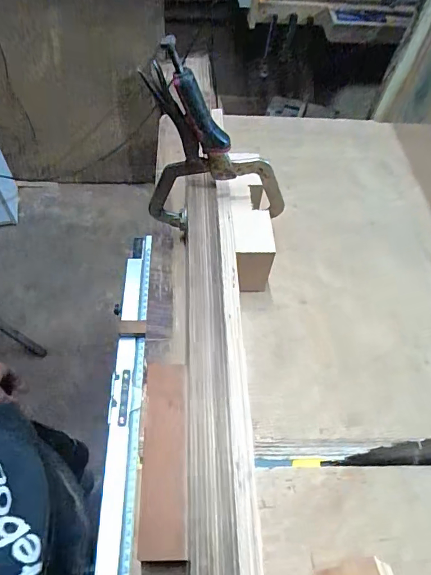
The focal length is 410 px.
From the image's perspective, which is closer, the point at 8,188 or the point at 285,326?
the point at 285,326

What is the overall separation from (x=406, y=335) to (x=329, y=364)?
4.38 inches

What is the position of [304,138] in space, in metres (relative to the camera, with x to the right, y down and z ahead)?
(0.156, -0.263, 0.725)

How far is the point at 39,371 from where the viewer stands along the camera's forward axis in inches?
52.45

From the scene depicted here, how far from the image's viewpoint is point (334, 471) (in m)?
0.443

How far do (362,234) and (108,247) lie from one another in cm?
139.1

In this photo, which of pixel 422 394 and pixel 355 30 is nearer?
pixel 422 394

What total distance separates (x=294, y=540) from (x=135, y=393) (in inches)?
8.81

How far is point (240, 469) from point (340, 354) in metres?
0.214

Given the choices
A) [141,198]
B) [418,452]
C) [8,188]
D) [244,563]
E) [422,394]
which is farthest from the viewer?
[141,198]

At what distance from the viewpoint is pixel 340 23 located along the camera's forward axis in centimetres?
144.0

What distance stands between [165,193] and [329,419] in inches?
12.87

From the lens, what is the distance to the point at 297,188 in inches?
25.57

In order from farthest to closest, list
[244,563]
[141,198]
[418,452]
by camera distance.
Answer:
[141,198]
[418,452]
[244,563]

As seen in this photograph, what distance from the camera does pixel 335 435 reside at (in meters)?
0.462

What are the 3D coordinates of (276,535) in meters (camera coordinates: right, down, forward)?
(0.056, 0.232, 0.405)

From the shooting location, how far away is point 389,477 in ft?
1.458

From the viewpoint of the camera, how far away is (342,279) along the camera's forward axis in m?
0.560

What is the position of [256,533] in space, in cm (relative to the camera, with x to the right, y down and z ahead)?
(3.1, 18.8, 32.9)

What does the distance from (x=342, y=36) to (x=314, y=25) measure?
0.114 meters

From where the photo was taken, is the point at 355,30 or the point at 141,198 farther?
the point at 141,198

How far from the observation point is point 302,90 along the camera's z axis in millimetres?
1842

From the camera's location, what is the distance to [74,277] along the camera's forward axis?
5.924ft
